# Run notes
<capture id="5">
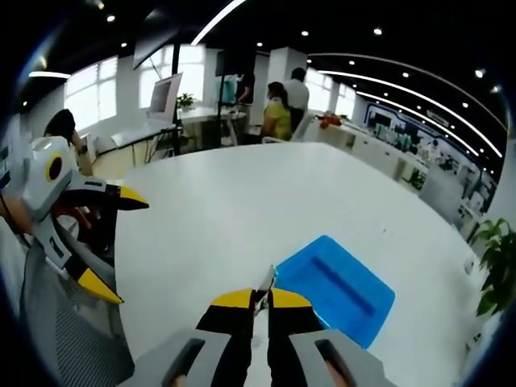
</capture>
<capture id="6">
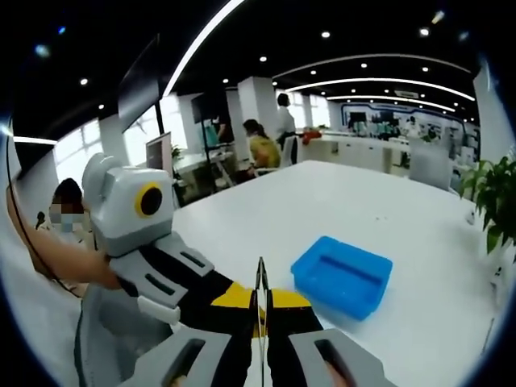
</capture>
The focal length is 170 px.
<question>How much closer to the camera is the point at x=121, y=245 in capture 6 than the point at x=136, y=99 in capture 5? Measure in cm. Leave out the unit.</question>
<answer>247.1</answer>
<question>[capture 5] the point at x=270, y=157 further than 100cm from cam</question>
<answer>no</answer>
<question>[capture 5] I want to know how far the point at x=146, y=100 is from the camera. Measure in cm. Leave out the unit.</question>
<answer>273.9</answer>
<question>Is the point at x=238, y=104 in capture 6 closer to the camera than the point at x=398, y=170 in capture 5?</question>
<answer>no</answer>
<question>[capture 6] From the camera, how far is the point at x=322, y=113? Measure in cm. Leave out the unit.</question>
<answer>525.2</answer>
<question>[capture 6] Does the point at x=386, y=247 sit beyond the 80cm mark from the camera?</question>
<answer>no</answer>
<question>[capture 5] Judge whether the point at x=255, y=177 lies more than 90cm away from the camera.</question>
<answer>no</answer>
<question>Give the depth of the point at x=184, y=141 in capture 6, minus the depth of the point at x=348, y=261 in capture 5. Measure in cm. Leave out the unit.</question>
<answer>366.2</answer>
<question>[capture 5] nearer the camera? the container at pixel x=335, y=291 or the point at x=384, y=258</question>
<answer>container at pixel x=335, y=291</answer>
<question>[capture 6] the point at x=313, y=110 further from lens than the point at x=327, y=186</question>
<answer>yes</answer>
